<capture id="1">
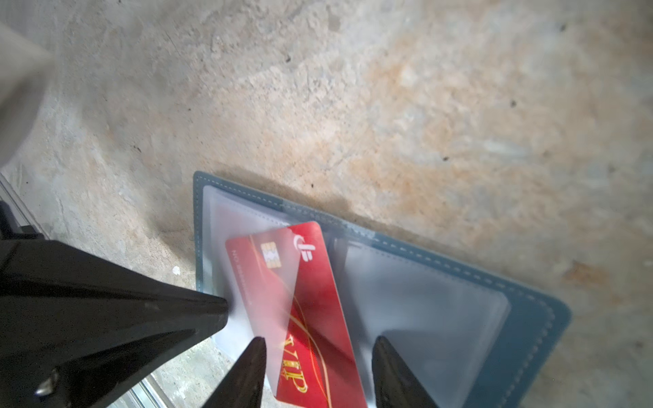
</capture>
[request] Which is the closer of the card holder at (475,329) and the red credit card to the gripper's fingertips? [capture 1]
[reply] the red credit card
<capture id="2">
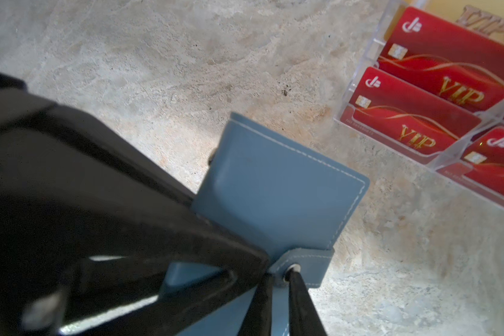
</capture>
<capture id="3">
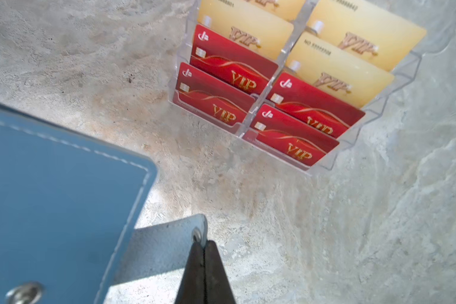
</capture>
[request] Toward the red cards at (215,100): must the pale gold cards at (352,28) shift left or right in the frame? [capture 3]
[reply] left
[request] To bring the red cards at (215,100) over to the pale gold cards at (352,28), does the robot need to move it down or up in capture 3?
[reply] up
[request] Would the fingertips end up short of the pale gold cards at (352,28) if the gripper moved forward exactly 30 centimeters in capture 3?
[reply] no
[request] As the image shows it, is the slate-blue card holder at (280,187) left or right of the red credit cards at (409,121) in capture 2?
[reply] left
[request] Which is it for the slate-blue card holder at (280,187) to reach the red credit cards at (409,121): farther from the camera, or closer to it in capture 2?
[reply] farther
